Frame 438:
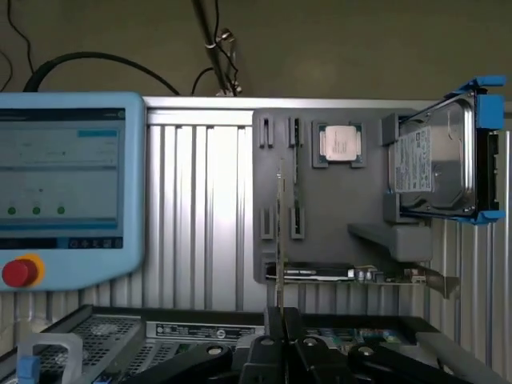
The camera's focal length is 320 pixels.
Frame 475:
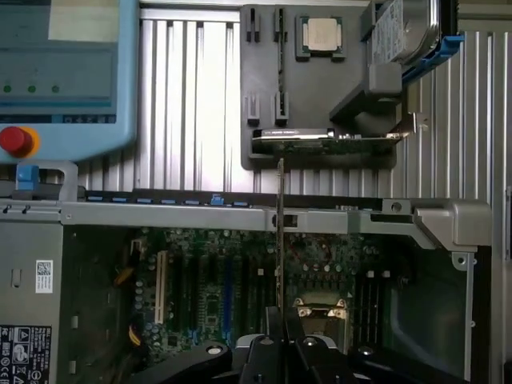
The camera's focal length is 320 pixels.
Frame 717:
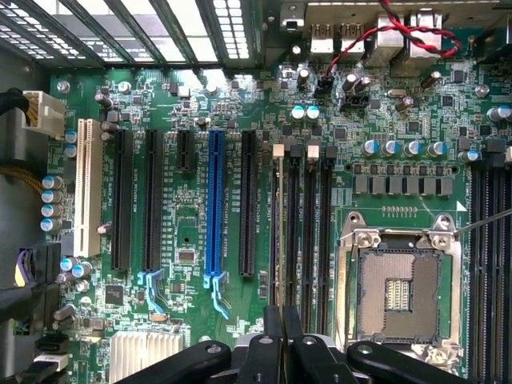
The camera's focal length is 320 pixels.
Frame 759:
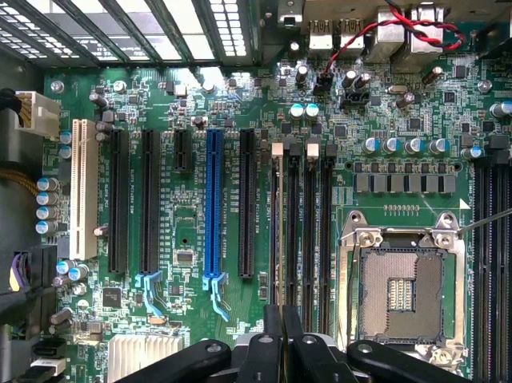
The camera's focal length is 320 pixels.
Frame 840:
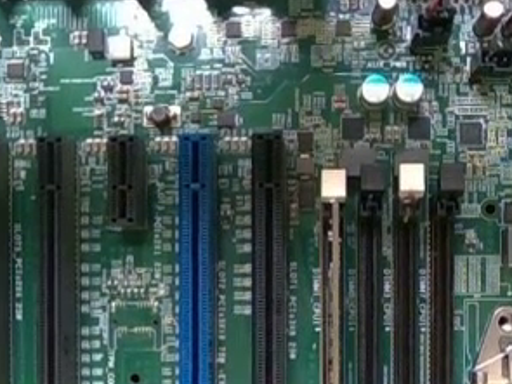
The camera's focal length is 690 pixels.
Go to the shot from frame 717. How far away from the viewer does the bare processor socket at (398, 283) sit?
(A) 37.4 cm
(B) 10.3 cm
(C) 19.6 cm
C
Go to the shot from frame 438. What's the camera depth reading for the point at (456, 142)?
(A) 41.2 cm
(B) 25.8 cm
B
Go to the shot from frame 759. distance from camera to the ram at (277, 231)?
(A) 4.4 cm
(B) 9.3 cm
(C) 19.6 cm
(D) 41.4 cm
C
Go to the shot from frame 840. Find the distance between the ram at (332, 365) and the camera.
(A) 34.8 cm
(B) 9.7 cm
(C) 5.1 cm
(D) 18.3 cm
D
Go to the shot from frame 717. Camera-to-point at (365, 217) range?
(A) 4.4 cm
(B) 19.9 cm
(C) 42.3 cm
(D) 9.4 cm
B
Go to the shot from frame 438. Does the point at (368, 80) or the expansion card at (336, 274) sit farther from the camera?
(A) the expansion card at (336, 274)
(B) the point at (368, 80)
B
